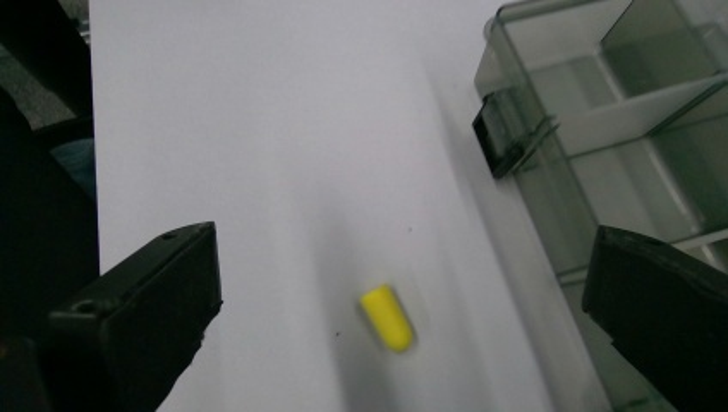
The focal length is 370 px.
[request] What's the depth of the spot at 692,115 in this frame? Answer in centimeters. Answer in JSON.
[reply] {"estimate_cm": 13.9}
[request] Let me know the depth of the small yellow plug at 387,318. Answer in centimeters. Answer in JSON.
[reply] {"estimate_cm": 13.6}
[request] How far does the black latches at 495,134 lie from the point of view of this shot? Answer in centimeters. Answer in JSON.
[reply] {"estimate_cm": 14.1}
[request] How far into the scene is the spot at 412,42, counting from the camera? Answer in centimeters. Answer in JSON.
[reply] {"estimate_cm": 18.6}
